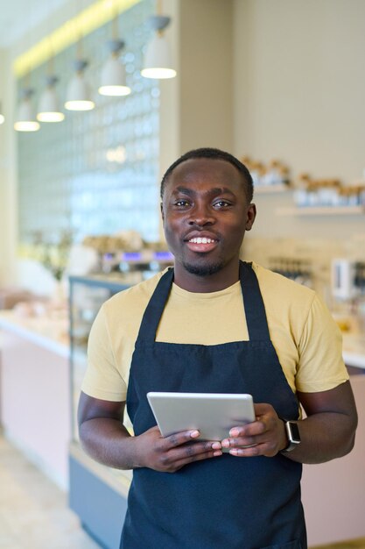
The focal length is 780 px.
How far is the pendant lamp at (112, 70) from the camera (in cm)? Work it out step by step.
Opposite edges: (113, 38), (120, 96)
Actual size ≈ 35.1 cm
Size in pixels = √((120 - 113)² + (96 - 38)²) = 58 px
Depth = focal length · actual size / size in pixels = 780 · 35.1 / 58 = 472.0 cm
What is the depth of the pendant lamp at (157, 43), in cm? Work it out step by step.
Opposite edges: (167, 15), (156, 79)
Actual size ≈ 35.6 cm
Size in pixels = √((167 - 156)² + (79 - 15)²) = 65 px
Depth = focal length · actual size / size in pixels = 780 · 35.6 / 65 = 427.2 cm
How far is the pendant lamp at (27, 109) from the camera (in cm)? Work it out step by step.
Opposite edges: (27, 87), (27, 132)
Actual size ≈ 33.3 cm
Size in pixels = 132 - 87 = 45 px
Depth = focal length · actual size / size in pixels = 780 · 33.3 / 45 = 577.2 cm
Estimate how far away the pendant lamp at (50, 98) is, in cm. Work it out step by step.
Opposite edges: (51, 74), (51, 122)
Actual size ≈ 33.4 cm
Size in pixels = 122 - 74 = 48 px
Depth = focal length · actual size / size in pixels = 780 · 33.4 / 48 = 542.8 cm
